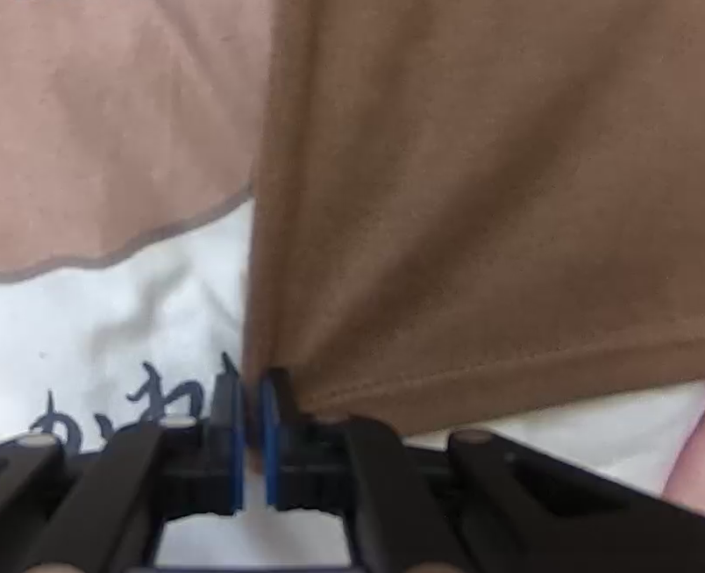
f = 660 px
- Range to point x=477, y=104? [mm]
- I'd say 165 mm.
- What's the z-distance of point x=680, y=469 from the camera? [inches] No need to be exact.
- Its depth is about 8 in.
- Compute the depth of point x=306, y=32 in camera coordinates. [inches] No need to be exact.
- 6 in, roughly.
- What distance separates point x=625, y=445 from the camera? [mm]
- I'd estimate 196 mm.
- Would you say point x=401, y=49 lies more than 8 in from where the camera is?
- no
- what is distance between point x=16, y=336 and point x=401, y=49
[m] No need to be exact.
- The distance is about 0.12 m.
